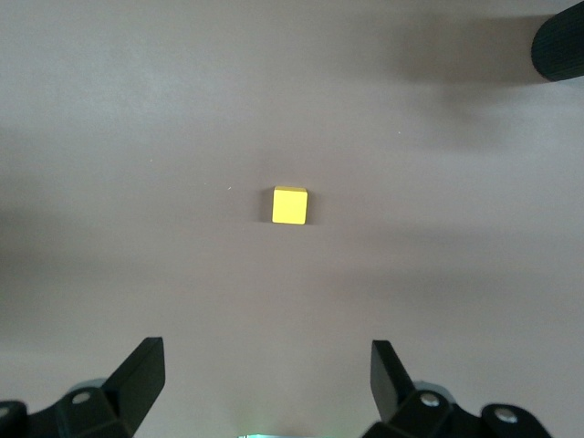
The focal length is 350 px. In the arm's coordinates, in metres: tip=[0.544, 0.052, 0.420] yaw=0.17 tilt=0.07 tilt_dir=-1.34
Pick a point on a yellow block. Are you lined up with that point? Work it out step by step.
Yellow block: pixel (290, 200)
Going straight down, the gripper lands at: (283, 213)
Gap right in the image ~ 0.012 m
Gap up in the image ~ 0.020 m
Image right, in the arm's axes = (cos(yaw), sin(yaw)) = (cos(0.17), sin(0.17)) = (0.986, 0.169)
Image up, in the arm's axes = (-sin(yaw), cos(yaw)) = (-0.169, 0.986)
Move = gap right * image right + gap up * image up = 0.012 * (0.986, 0.169) + 0.020 * (-0.169, 0.986) = (0.008, 0.022) m
New position = tip + move = (0.544, 0.052) + (0.008, 0.022) = (0.552, 0.074) m
Distance to move = sqrt(0.008**2 + 0.022**2) = 0.023 m
Lined up (within 0.02 m)? 0.023 >= 0.02, so no
